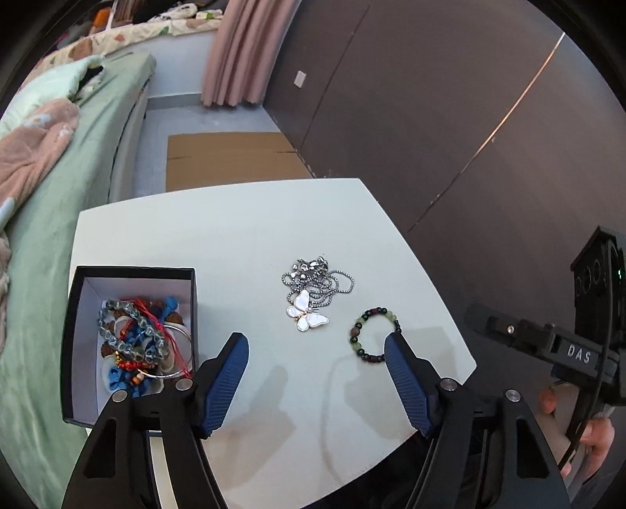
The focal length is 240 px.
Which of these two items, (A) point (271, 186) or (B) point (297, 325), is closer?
(B) point (297, 325)

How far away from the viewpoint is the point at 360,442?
18.0cm

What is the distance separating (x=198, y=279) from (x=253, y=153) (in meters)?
1.060

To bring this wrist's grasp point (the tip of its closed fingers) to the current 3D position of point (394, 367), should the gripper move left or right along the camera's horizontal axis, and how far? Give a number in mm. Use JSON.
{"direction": "right", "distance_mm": 34}

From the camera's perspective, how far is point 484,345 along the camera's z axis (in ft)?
1.828

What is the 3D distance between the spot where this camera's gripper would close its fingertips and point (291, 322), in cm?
10.0

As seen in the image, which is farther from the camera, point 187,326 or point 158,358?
point 187,326

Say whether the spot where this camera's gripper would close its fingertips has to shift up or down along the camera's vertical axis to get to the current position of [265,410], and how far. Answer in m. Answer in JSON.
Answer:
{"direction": "down", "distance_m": 0.080}

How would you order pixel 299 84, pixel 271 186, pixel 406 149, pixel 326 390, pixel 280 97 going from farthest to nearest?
pixel 280 97, pixel 299 84, pixel 406 149, pixel 271 186, pixel 326 390

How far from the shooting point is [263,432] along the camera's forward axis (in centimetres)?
16.3

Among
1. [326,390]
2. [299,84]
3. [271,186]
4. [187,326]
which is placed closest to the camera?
[187,326]

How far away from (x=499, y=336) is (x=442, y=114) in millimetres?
676

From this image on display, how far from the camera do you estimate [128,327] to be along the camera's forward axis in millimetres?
145

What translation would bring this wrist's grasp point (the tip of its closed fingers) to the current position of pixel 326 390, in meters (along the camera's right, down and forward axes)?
(0.011, 0.073, 0.071)

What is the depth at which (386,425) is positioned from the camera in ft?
0.644

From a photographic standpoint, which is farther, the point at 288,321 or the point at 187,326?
the point at 288,321

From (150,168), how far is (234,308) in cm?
99.7

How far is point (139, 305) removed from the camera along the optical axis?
0.503ft

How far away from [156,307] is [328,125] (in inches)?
41.14

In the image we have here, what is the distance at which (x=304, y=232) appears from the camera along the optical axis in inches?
11.51

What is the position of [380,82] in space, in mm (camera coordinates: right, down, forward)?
(234, -676, 640)

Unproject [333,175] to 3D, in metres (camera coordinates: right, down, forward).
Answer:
(0.080, -0.414, 0.983)

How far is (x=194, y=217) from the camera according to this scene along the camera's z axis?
0.247 m

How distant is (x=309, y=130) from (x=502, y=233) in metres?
0.979

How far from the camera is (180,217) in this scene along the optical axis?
0.786ft

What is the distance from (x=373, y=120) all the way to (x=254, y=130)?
0.789 m

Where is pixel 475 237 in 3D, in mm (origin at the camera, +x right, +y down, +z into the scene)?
(433, -92, 544)
